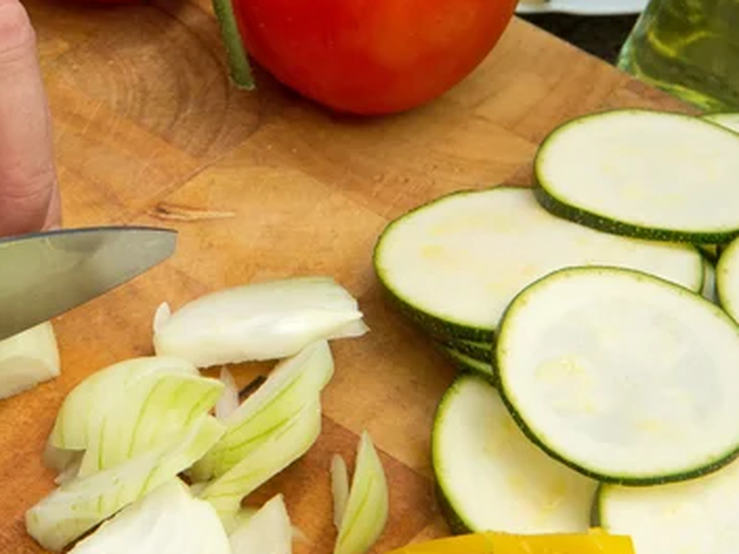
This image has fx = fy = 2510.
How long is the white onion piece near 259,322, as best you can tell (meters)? approximately 0.049 meters
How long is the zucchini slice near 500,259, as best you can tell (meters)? approximately 0.077 meters
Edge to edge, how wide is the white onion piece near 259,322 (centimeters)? approximately 1.8 centimeters
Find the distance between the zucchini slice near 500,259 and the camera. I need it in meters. approximately 0.614 meters
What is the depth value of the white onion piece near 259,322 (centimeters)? approximately 60.5 centimeters
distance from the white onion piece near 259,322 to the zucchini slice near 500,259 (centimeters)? approximately 6.2 centimeters
